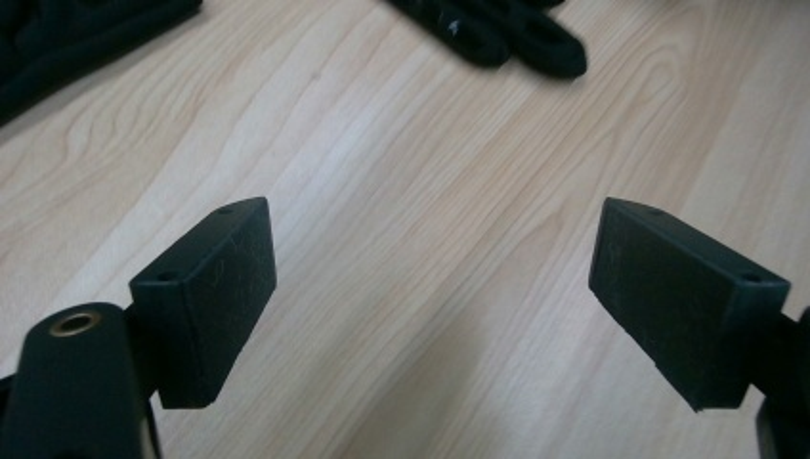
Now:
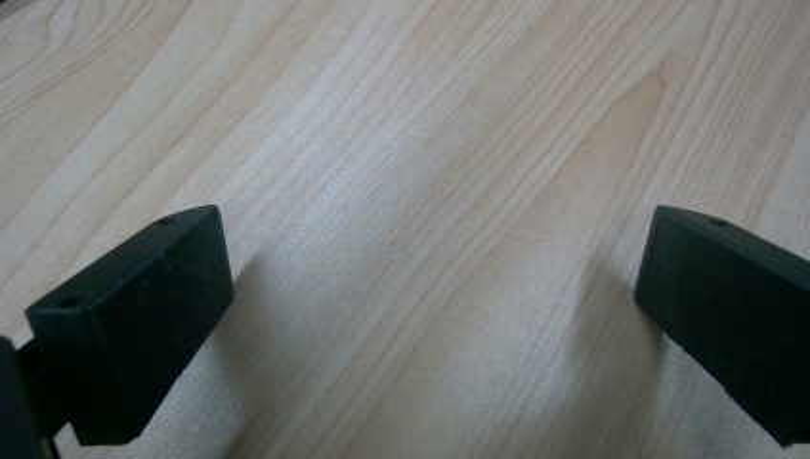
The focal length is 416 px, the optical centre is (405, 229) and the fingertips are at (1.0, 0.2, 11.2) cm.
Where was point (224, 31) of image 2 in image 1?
[218, 154]
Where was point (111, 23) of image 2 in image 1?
[122, 140]
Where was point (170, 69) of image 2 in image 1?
[172, 188]
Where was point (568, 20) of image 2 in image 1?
[495, 164]
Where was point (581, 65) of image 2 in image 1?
[500, 206]
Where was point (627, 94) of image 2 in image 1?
[532, 234]
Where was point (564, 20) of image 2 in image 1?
[492, 163]
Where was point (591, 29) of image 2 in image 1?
[511, 174]
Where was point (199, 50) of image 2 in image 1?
[197, 171]
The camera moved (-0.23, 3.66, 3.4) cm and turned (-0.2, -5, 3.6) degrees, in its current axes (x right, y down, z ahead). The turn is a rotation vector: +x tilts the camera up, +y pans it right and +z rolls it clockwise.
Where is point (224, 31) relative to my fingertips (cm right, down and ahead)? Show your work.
In image 1: (218, 154)
Lens distortion: small
Corrected for the turn = (218, 154) rotated by (0.2, 5, -3.6) degrees = (256, 165)
Disparity in y = 165 − 31 = 134 px
Pixels from centre = 165 − 229 = -64 px
Depth = (focal length × move down − pixels from centre × move ahead) ÷ disparity = (416 × 3.66 − (-64) × 3.4) ÷ 134 = (1522.56 − (-217.6)) ÷ 134 = 1740.16 ÷ 134 = 13.0 cm
Right of the camera = (x − centre x) × depth ÷ focal length = (224 − 405) × 13.0 ÷ 416 = -5.7 cm
Down from the camera = (y − centre y) × depth ÷ focal length = (31 − 229) × 13.0 ÷ 416 = -6.2 cm
From the fingertips = (right, down, depth) − fingertips = (-5.7, -6.2, 13.0) − (1.0, 0.2, 11.2) = (-6.7, -6.4, 1.8) cm
Between the fingers? no
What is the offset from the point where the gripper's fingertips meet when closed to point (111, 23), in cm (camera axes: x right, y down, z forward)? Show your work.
In image 1: (122, 140)
Lens distortion: small
Corrected for the turn = (122, 140) rotated by (0.2, 5, -3.6) degrees = (167, 159)
Disparity in y = 159 − 23 = 136 px
Pixels from centre = 159 − 229 = -70 px
Depth = (focal length × move down − pixels from centre × move ahead) ÷ disparity = (416 × 3.66 − (-70) × 3.4) ÷ 136 = (1522.56 − (-238)) ÷ 136 = 1760.56 ÷ 136 = 12.9 cm
Right of the camera = (x − centre x) × depth ÷ focal length = (111 − 405) × 12.9 ÷ 416 = -9.1 cm
Down from the camera = (y − centre y) × depth ÷ focal length = (23 − 229) × 12.9 ÷ 416 = -6.4 cm
From the fingertips = (right, down, depth) − fingertips = (-9.1, -6.4, 12.9) − (1.0, 0.2, 11.2) = (-10.1, -6.6, 1.7) cm
Between the fingers? no
